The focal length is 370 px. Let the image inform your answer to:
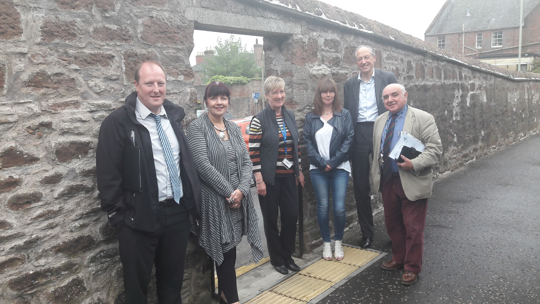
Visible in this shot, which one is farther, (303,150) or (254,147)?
(303,150)

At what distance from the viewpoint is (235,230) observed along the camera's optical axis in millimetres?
3135

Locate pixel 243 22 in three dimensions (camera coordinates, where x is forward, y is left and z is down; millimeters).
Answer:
(3682, 262, -1281)

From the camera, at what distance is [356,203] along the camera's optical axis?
4.59 meters

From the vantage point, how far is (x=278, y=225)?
4680 mm

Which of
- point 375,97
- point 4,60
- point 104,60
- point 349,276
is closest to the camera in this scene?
point 4,60

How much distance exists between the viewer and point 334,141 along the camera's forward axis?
401 cm

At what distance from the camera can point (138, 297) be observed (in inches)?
99.2

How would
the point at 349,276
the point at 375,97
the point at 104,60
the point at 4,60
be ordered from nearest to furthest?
the point at 4,60, the point at 104,60, the point at 349,276, the point at 375,97

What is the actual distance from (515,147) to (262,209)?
995cm

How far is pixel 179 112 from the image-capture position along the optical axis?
2754 millimetres

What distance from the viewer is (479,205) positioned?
5.68 metres

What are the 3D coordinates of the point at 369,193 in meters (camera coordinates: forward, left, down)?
(4.91, -1.32, 0.54)

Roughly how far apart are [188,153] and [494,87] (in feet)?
32.5

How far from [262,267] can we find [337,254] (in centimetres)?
85

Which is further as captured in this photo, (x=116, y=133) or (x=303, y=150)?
(x=303, y=150)

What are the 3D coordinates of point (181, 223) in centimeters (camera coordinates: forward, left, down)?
(272, 65, 52)

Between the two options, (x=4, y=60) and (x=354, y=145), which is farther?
(x=354, y=145)

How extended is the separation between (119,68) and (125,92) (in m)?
0.17

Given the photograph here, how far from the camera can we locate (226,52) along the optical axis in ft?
125

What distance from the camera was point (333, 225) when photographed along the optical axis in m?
4.93

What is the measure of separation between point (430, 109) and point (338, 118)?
3.65m

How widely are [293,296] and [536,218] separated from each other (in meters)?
3.71
